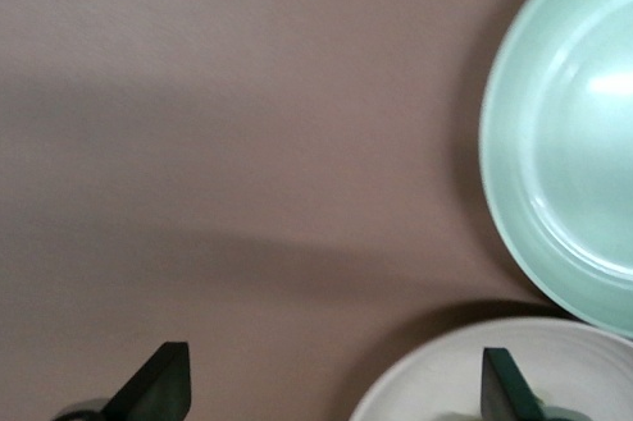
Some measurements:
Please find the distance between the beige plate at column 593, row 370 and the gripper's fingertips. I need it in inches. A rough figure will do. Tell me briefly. Around 6 inches to the beige plate at column 593, row 370.
